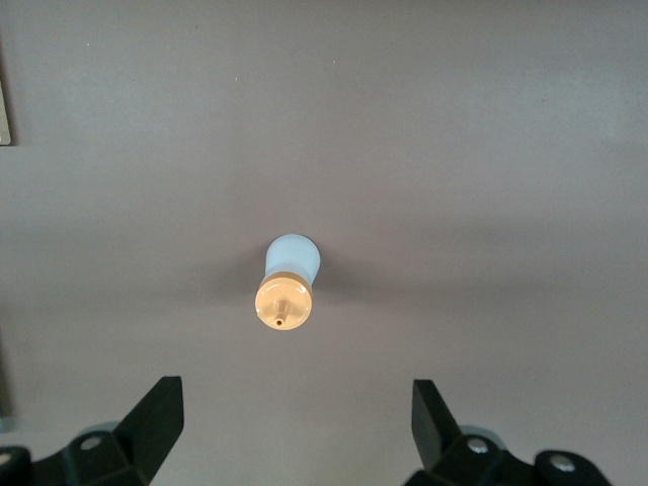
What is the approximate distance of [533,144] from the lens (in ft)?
1.615

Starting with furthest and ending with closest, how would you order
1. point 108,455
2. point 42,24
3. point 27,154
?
point 27,154
point 42,24
point 108,455

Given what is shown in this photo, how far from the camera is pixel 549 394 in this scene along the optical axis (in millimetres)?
576

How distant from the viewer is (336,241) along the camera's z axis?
0.515 m

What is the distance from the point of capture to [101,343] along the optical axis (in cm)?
54.1

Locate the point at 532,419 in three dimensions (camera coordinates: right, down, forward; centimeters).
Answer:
(31.0, 26.4, 58.5)

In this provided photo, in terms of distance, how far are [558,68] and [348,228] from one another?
0.321 m

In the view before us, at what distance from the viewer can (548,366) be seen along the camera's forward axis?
1.854 feet

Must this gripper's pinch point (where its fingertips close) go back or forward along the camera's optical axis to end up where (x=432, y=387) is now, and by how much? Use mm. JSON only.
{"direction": "back", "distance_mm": 26}

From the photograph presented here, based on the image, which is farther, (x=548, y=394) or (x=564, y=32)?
(x=548, y=394)

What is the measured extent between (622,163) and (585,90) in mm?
108

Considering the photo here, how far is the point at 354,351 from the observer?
55.3 centimetres

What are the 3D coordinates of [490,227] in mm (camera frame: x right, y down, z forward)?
(217, -23, 516)

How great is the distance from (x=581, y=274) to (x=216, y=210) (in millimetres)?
501

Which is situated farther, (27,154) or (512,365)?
(512,365)

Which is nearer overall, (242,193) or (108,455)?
(108,455)

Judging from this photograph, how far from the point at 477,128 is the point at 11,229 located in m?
0.609

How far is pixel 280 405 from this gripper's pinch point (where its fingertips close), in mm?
446

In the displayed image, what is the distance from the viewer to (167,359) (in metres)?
0.549

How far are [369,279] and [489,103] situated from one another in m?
0.268

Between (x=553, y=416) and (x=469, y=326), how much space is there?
20.6 cm

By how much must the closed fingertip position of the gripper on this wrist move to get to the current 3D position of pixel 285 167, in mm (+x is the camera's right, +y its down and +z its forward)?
(-41, -157, 328)

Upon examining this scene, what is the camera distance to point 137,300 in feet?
1.733

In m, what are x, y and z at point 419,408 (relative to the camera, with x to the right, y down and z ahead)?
(0.033, 0.059, 0.140)

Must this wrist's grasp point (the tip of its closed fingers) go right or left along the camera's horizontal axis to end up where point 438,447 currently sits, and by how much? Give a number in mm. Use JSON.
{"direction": "right", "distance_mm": 44}

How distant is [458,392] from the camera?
0.571 metres

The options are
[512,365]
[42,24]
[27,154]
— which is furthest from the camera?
[512,365]
